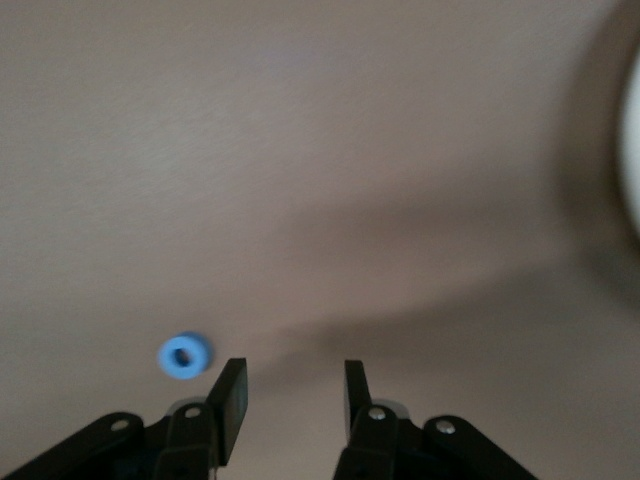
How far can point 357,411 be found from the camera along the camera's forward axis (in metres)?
0.121

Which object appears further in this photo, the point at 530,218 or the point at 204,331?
the point at 204,331

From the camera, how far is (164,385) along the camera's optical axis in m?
0.222

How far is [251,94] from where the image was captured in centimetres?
19.2

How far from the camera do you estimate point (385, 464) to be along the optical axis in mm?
88

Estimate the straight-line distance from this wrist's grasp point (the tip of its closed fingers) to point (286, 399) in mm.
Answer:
63

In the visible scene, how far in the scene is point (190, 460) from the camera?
90 millimetres

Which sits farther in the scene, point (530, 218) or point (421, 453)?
point (530, 218)

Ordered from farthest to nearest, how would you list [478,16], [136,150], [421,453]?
1. [136,150]
2. [478,16]
3. [421,453]

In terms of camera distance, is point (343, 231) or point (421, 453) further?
point (343, 231)

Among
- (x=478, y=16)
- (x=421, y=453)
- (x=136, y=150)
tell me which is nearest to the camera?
(x=421, y=453)

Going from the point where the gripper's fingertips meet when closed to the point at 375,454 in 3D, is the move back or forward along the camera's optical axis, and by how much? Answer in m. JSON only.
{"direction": "back", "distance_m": 0.072}

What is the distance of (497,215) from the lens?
0.637 ft

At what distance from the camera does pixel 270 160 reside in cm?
19.7

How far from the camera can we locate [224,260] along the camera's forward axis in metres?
0.207

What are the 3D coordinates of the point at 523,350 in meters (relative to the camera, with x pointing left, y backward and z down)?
(-0.107, -0.205, 0.058)

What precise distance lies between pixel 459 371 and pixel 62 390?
0.755 feet

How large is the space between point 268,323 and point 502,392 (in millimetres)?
133

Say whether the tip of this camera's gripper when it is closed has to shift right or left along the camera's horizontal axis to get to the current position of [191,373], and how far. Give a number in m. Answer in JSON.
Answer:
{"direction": "left", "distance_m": 0.061}

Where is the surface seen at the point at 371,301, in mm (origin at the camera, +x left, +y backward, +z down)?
(-26, -206, 32)

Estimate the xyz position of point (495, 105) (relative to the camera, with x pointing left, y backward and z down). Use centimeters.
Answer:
(-8.4, -18.6, -6.6)

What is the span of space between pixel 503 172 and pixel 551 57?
0.056 metres

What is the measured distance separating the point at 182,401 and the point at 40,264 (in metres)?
0.111

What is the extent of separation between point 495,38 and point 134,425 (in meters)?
0.213

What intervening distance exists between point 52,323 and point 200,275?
0.309 feet

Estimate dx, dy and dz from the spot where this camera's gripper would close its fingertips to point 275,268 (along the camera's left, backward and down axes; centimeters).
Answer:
(1.4, -4.3, -4.5)

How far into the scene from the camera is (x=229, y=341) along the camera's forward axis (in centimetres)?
21.5
